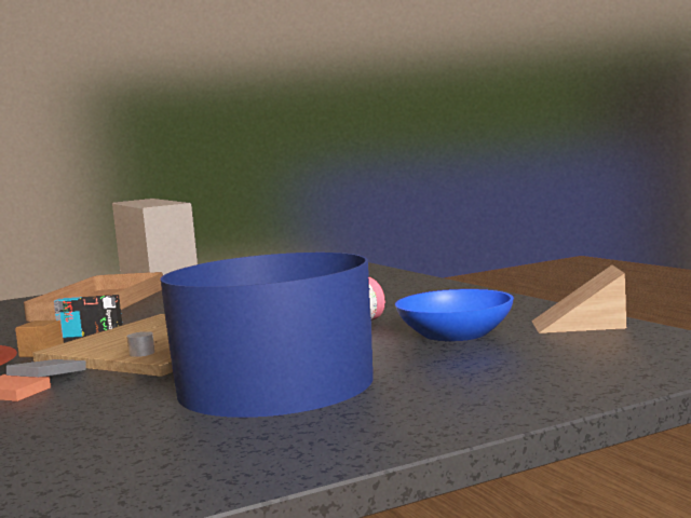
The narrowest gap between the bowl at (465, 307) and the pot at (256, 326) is 8.6 centimetres.
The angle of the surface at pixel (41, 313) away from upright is 0°.
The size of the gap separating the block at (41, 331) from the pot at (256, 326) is 25.7 centimetres.
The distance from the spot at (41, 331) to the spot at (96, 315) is 11.0 centimetres.
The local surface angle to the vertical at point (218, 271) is 1°.
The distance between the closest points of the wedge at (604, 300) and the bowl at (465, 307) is 3.9 centimetres.
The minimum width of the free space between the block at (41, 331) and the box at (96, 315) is 6.3 centimetres.
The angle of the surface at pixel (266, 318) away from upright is 1°.
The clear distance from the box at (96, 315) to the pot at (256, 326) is 28.2 centimetres.
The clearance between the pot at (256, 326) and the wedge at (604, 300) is 21.8 centimetres.
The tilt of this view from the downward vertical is 82°.
